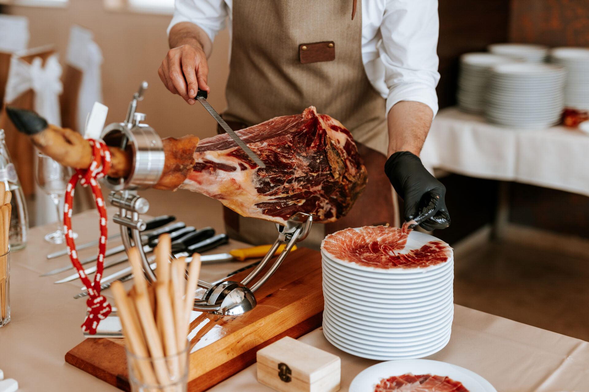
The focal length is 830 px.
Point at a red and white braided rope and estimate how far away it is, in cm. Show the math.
Position in the image: (85, 180)
Edges: (90, 139), (92, 333)
Span in pixels = √((92 − 90)² + (333 − 139)²) = 194 px
Real span ≈ 28.5 cm
Distance = focal length × real span / span in pixels = 830 × 28.5 / 194 = 121.9 cm
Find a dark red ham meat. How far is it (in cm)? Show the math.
Position in the image: (288, 171)
Edges: (187, 177), (362, 166)
Span in pixels = √((362 − 187)² + (177 − 166)²) = 175 px
Real span ≈ 32.6 cm
Distance = focal length × real span / span in pixels = 830 × 32.6 / 175 = 154.6 cm
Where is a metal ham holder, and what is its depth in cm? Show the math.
Position in the image: (140, 205)
Edges: (102, 131), (256, 302)
Span in pixels = √((256 − 102)² + (302 − 131)²) = 230 px
Real span ≈ 35.2 cm
Distance = focal length × real span / span in pixels = 830 × 35.2 / 230 = 127.0 cm
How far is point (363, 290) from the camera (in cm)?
131.5
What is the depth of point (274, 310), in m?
1.42
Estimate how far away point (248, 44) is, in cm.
186.8
